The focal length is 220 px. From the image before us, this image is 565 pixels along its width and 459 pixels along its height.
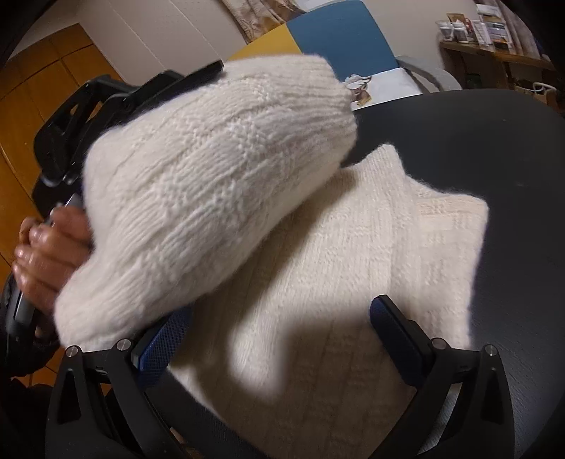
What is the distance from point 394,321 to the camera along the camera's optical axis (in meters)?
0.078

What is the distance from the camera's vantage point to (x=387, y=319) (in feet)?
0.279

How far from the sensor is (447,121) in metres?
0.210

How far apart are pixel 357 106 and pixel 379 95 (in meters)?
0.098

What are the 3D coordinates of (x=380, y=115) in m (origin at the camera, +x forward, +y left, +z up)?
(0.317, -0.181, 0.215)

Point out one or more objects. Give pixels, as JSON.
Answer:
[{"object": "cluttered wooden shelf", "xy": [494, 53]}, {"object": "cream knitted sweater", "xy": [353, 265]}, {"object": "round black table", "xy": [494, 159]}]

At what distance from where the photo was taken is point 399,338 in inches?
2.80

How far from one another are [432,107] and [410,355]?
1.275 ft

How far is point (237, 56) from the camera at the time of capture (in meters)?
0.848

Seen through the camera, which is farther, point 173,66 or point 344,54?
point 173,66

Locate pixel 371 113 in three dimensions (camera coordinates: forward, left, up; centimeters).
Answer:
(33.9, -17.5, 23.1)

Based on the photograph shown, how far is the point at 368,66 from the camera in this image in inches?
26.71

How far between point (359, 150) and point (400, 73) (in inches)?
26.92

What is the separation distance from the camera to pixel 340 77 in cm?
75.4

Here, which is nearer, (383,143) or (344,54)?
(383,143)

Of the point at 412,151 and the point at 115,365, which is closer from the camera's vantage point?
the point at 115,365

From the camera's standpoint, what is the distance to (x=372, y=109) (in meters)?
0.347

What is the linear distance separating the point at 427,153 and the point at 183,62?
164.4 centimetres
